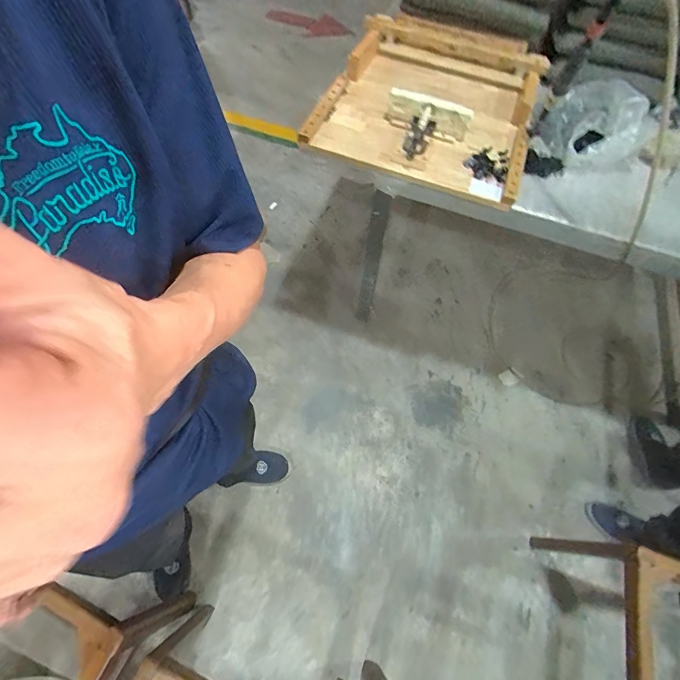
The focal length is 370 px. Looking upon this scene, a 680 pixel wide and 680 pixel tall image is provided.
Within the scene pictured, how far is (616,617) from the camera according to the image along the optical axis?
107.4 cm

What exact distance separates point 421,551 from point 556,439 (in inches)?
24.78

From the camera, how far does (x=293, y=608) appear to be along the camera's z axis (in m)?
1.06

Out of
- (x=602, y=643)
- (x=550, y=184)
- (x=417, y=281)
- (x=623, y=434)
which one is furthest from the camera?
(x=417, y=281)

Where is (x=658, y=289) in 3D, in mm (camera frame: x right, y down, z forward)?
(1312, -207, 1519)

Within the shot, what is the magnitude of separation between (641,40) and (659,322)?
3.476ft

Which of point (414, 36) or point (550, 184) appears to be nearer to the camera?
point (550, 184)

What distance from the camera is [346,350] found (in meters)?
1.49

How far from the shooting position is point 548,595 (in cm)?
113.7

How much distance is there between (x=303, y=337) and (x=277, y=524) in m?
0.67

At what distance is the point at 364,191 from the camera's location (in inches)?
64.41

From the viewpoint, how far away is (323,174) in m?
1.74

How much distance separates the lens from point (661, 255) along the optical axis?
2.703 ft

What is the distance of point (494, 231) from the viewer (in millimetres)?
1823

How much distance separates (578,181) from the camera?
0.88m

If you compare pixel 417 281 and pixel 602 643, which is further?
pixel 417 281

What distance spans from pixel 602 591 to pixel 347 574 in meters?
0.78

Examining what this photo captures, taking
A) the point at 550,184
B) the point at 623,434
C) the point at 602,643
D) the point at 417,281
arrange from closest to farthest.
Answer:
the point at 550,184, the point at 602,643, the point at 623,434, the point at 417,281

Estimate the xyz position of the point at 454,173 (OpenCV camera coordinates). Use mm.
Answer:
(279, -404, 897)

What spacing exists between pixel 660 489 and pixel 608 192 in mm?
1052

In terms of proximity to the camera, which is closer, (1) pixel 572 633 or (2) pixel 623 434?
(1) pixel 572 633

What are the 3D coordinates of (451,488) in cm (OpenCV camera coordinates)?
(38.1, 50.7, 126.3)

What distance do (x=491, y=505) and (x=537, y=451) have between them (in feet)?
0.86
